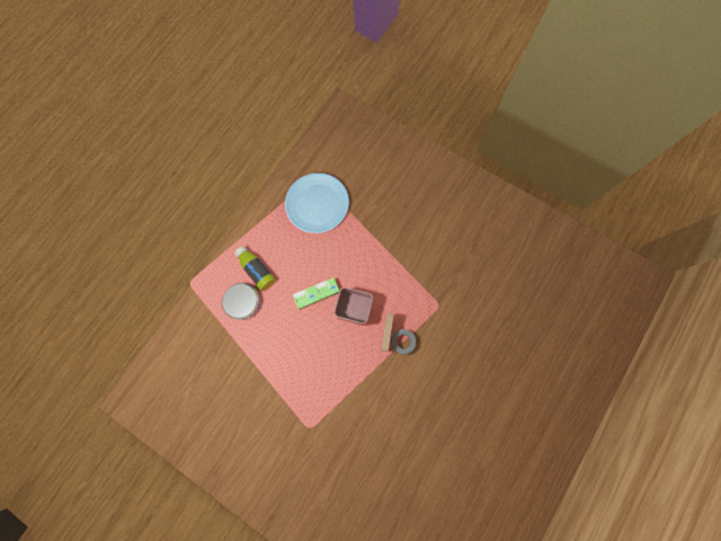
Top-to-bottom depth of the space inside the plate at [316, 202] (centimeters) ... 1.2
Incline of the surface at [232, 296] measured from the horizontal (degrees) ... 0
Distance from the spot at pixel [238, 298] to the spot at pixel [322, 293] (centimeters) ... 19.2
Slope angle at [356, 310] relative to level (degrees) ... 0
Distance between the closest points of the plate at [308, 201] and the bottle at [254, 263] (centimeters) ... 11.6
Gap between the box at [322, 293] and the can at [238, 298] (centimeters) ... 7.8
